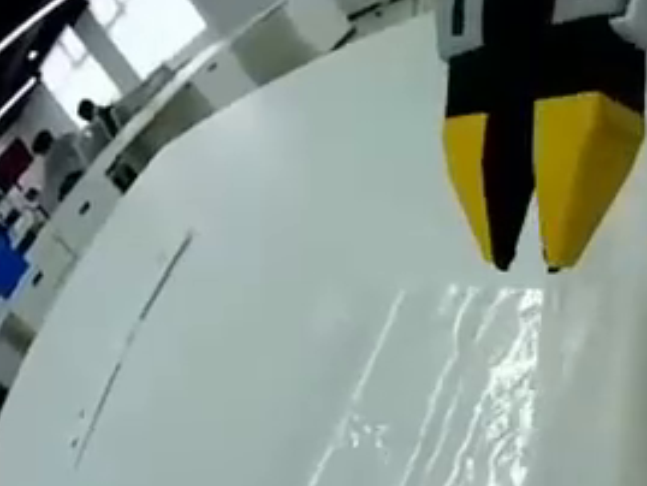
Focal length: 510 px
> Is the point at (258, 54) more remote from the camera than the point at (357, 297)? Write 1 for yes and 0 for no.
1
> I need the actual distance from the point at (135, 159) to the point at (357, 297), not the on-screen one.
~347 cm
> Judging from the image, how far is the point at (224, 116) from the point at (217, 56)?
~252 cm
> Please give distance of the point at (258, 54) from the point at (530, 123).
~446 cm
